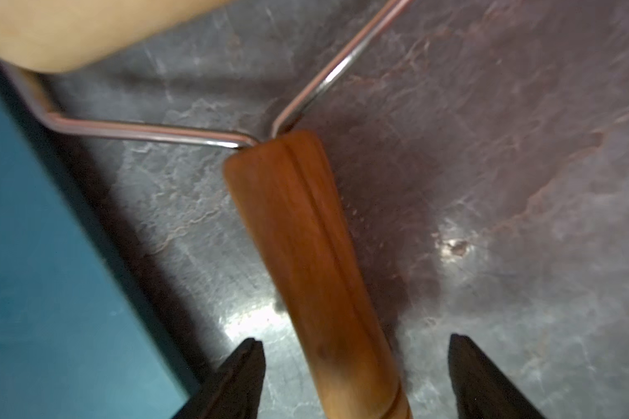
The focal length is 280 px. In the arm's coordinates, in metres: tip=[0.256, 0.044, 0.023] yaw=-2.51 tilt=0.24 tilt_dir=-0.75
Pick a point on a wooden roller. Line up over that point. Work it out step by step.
Wooden roller: at (304, 258)
Spot straight below the gripper: (354, 354)
Gap right in the picture ≈ -0.013 m
Gap up in the picture ≈ 0.040 m
Picture right, in the arm's axes = (cos(yaw), sin(yaw)) = (cos(-2.51), sin(-2.51)) = (-0.807, -0.590)
Picture up, in the arm's axes = (-sin(yaw), cos(yaw)) = (0.590, -0.807)
Move = gap right × picture right + gap up × picture up = -0.013 × (-0.807, -0.590) + 0.040 × (0.590, -0.807) = (0.034, -0.025) m
Target = tip + move = (0.256, 0.044) + (0.034, -0.025) = (0.290, 0.019) m
Distance to move = √(0.034² + (-0.025)²) = 0.042 m
Lined up before the move (within 0.02 m)? 0.042 ≥ 0.02, so no
